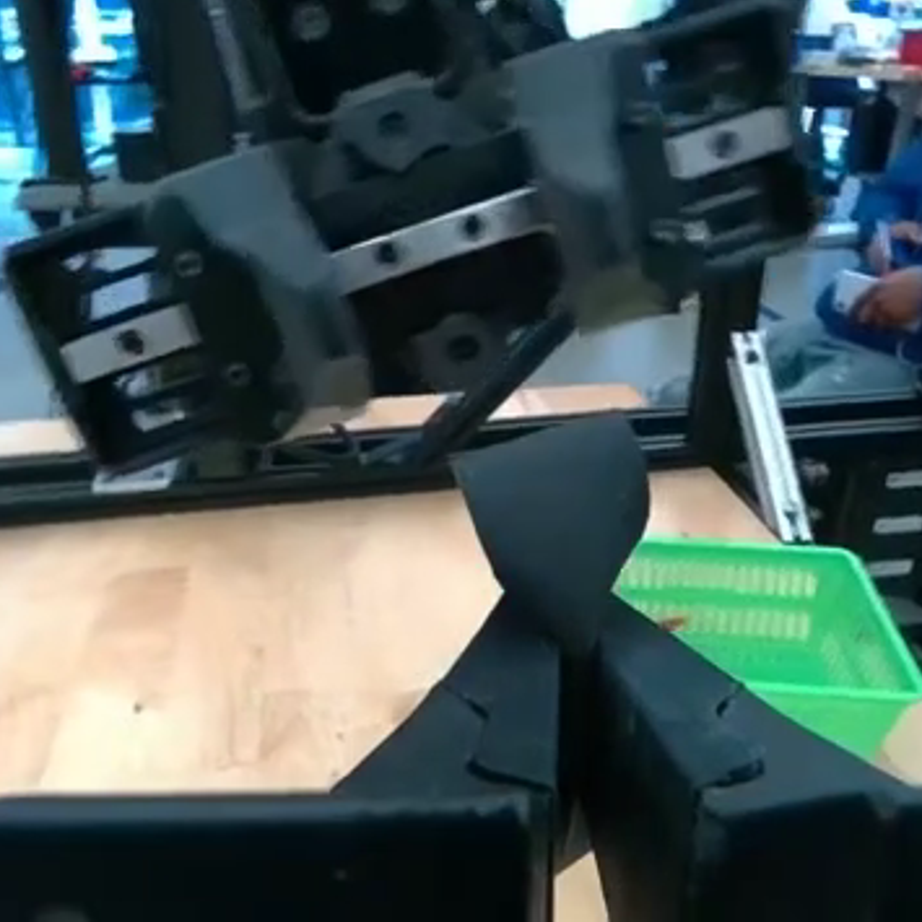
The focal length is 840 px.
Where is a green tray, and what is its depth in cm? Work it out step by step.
Position in the image: (777, 611)
Edge pixels: (687, 540), (913, 702)
Span in pixels = √((913 − 687)² + (702 − 540)²) = 278 px
Real span ≈ 13.3 cm
Distance = focal length × real span / span in pixels = 840 × 13.3 / 278 = 40.2 cm
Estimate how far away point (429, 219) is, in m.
0.195
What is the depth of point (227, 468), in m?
0.576
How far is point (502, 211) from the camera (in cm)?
19.1
